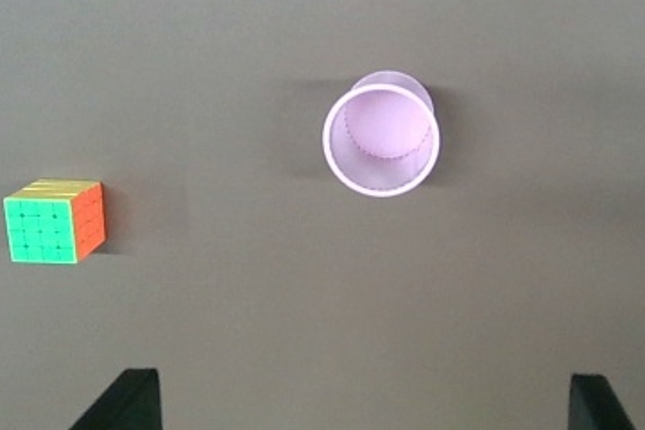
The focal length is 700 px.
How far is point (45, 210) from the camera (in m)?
0.60
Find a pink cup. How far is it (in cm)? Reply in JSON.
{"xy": [380, 129], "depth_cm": 62.9}
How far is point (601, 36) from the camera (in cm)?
61.2
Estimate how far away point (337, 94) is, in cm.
63.2
